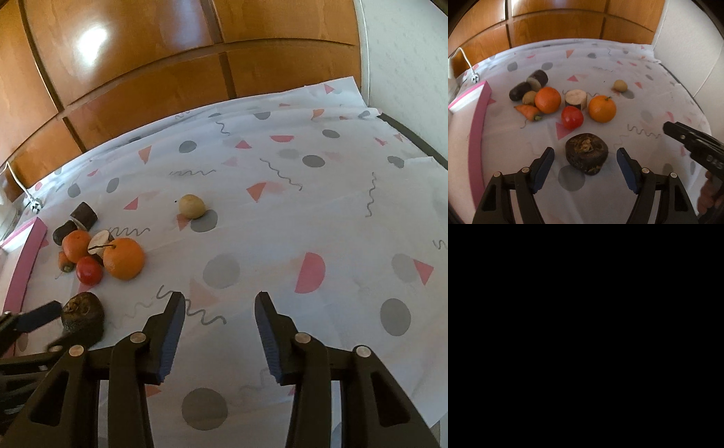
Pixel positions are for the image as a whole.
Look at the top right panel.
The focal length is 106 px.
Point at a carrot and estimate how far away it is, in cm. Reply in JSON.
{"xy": [528, 112], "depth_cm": 13.0}
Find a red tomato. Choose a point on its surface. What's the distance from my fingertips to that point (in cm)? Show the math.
Where the fingertips would meet: pixel (585, 147), depth ≈ 13.1 cm
Red tomato: pixel (572, 117), depth ≈ 12.9 cm
Forward = object depth − fingertip depth = 12.9 − 13.1 = -0.2 cm
Right of the fingertips ≈ -1.5 cm
Down from the fingertips ≈ -3.7 cm
Straight-line distance = √(forward² + right² + down²) = √((-0.2)² + (-1.5)² + (-3.7)²) = 4.0 cm
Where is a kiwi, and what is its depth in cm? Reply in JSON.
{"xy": [529, 98], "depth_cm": 14.2}
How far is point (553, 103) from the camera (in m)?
0.14
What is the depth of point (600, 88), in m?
0.20
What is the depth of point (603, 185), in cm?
10.2
